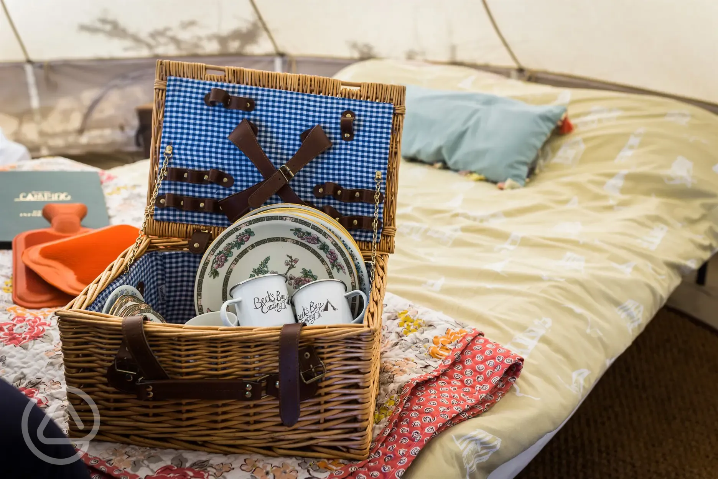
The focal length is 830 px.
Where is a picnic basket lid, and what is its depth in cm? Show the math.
Position in the image: (274, 140)
Edge pixels: (151, 131), (399, 146)
Size in pixels = sqrt((399 - 151)^2 + (146 - 131)^2) = 248 px
True size: about 40.2 cm
Distance = focal length * true size / size in pixels = 830 * 40.2 / 248 = 134.5 cm
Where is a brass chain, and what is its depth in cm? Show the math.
Position in the image: (150, 206)
Edge pixels: (125, 272), (172, 146)
Size in pixels = sqrt((172 - 125)^2 + (272 - 146)^2) = 134 px
True size: about 21.7 cm
Distance = focal length * true size / size in pixels = 830 * 21.7 / 134 = 134.4 cm
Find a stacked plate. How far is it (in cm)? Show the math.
Position in the image: (280, 253)
Edge pixels: (200, 263), (357, 245)
Size in pixels = sqrt((357 - 200)^2 + (263 - 245)^2) = 158 px
True size: about 24.0 cm
Distance = focal length * true size / size in pixels = 830 * 24.0 / 158 = 126.1 cm
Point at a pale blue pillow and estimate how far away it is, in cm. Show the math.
Position in the image: (476, 131)
Edge pixels: (404, 124), (546, 139)
Size in pixels = sqrt((546 - 404)^2 + (139 - 124)^2) = 143 px
True size: about 37.4 cm
Distance = focal length * true size / size in pixels = 830 * 37.4 / 143 = 217.1 cm
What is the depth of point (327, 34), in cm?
294.0
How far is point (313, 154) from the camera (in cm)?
132.5
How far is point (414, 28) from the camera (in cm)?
267.7
